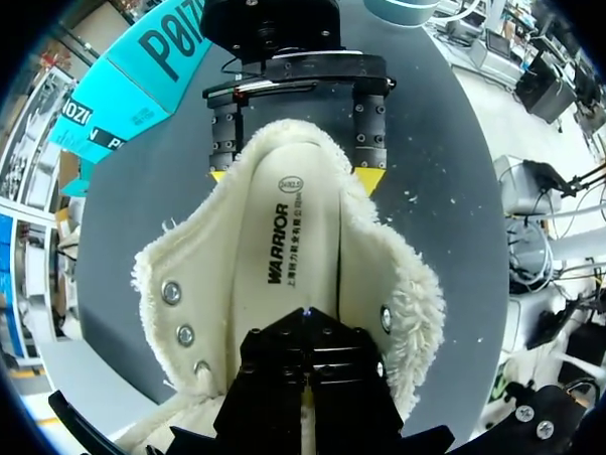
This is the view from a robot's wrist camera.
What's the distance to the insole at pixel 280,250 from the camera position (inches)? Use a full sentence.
The distance from the camera to the insole at pixel 280,250 is 4.7 inches.
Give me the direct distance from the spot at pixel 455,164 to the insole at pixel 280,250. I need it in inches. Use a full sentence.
The real-world distance between the spot at pixel 455,164 and the insole at pixel 280,250 is approximately 6.8 inches.
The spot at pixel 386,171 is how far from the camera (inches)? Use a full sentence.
The range from the camera to the spot at pixel 386,171 is 6.4 inches.
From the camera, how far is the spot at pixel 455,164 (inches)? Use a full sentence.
The estimated depth of the spot at pixel 455,164 from the camera is 6.1 inches.
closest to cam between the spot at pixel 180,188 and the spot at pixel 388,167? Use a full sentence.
Between the spot at pixel 180,188 and the spot at pixel 388,167, the lens is nearest to the spot at pixel 388,167.
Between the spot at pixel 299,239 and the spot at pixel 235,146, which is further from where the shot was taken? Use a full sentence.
Checking the spot at pixel 235,146 against the spot at pixel 299,239, the farther from the camera turns out to be the spot at pixel 235,146.
